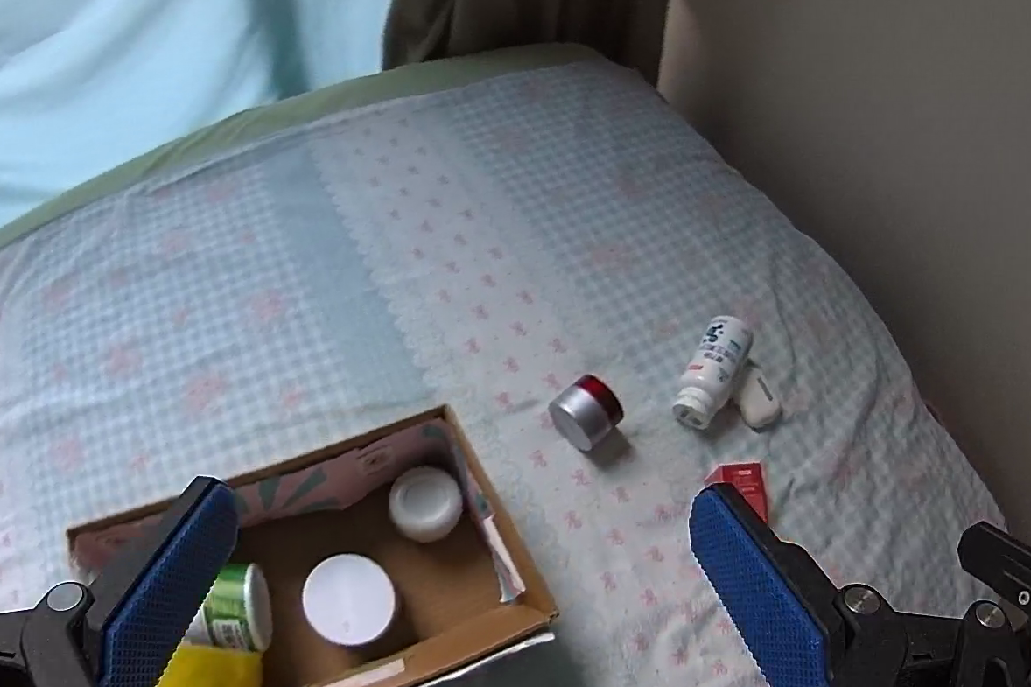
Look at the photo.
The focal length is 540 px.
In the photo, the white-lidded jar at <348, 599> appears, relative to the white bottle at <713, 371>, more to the left.
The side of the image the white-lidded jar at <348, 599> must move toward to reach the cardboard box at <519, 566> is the right.
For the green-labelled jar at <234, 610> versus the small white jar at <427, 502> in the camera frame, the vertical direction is down.
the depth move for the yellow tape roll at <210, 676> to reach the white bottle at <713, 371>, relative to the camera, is farther
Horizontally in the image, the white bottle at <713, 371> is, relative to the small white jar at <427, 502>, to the right.
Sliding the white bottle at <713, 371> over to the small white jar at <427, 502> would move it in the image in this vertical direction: down.
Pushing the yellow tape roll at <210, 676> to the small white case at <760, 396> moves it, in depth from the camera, farther
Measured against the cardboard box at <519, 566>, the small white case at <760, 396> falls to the right in the image.
